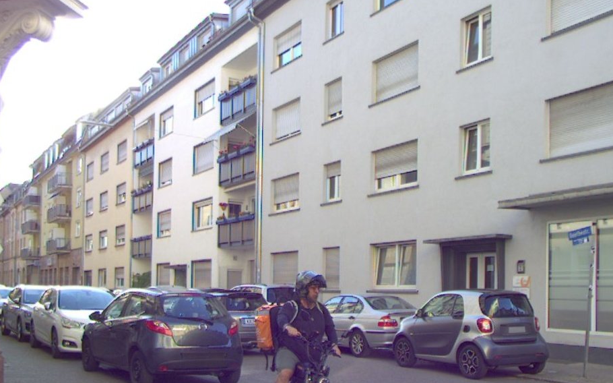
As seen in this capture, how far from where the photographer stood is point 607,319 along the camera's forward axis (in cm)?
1376

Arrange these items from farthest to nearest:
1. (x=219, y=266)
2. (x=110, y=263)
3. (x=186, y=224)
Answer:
(x=110, y=263) → (x=186, y=224) → (x=219, y=266)

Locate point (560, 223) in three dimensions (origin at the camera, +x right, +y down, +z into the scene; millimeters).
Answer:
(5609, 717, 15126)

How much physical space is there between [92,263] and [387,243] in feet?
114

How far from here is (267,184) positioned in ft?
87.4

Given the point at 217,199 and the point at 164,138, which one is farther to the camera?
the point at 164,138

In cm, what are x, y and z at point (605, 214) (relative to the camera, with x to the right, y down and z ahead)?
(618, 48, 1421)

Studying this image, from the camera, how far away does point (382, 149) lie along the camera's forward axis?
20882 mm

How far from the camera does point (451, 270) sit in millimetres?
17858

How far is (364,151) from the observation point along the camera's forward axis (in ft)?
70.0

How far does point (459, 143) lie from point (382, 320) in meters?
5.77

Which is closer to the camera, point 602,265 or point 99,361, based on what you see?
point 99,361

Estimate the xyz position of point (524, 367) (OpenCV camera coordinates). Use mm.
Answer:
(4017, 3128, 12220)

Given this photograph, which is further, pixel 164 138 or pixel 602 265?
pixel 164 138

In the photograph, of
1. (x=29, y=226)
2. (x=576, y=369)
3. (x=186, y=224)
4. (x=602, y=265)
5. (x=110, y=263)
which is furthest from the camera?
(x=29, y=226)

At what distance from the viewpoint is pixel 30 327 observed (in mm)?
15198

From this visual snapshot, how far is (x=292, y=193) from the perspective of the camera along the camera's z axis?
84.7ft

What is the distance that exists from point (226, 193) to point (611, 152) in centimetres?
1991

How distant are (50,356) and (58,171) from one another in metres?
50.8

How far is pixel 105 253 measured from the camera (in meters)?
46.4

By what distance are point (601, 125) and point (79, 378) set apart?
11588mm

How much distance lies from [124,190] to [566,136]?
1301 inches

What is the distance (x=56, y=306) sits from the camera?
527 inches
